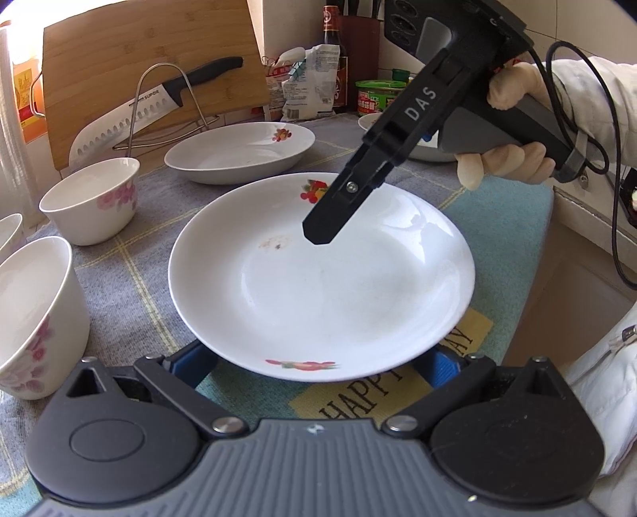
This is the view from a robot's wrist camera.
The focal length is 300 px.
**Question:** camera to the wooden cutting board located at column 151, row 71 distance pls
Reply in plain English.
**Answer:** Measured from the camera, the wooden cutting board located at column 151, row 71 is 307 mm away.

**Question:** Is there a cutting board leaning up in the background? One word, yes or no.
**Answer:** Yes

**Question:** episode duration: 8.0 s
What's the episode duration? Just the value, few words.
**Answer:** 8.0 s

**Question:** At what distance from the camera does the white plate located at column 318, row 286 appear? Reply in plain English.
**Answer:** The white plate located at column 318, row 286 appears at a camera distance of 178 mm.

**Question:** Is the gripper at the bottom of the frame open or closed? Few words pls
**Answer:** Open

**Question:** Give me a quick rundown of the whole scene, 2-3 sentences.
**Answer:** A cloth-covered surface holds white dishes with floral decorations, including bowls on the left and a plate in front of the gripper. A gloved hand on the right holds a second black gripping device that reaches over the front plate. Behind them are a wooden board, a black-handled knife in a wire rack, a bottle and some packages.

